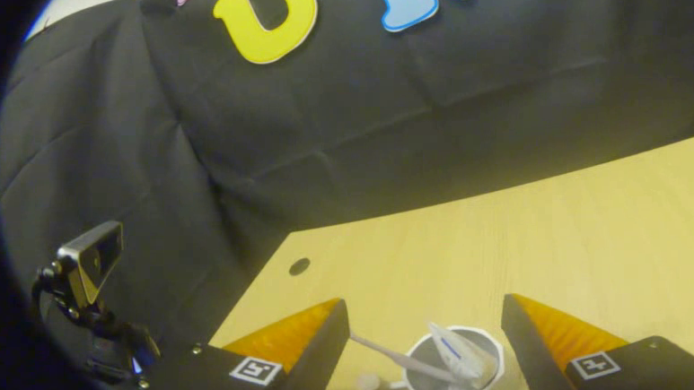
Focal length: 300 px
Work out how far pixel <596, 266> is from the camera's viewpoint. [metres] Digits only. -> 0.221
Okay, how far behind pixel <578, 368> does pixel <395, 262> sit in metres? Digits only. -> 0.400
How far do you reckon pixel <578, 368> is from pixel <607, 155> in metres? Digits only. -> 0.494
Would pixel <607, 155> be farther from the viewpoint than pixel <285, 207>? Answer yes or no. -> no
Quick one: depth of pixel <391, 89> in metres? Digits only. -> 0.507
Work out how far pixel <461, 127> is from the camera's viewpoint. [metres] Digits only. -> 0.478
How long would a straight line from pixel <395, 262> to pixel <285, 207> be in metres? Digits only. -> 0.497
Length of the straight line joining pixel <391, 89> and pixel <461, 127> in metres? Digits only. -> 0.155
